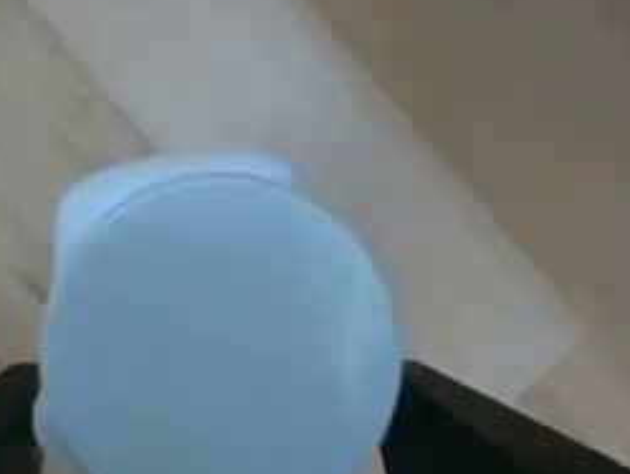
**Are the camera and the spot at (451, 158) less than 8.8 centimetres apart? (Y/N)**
N

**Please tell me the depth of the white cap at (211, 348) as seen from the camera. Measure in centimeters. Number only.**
8.2

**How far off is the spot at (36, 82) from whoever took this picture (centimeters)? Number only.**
16.4

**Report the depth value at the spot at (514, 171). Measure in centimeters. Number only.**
18.4

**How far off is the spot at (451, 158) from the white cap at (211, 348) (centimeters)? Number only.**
11.0

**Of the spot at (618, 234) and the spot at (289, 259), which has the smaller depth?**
spot at (289, 259)

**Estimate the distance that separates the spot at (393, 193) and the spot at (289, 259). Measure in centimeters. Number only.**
9.8

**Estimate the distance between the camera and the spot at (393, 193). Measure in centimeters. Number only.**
17.8

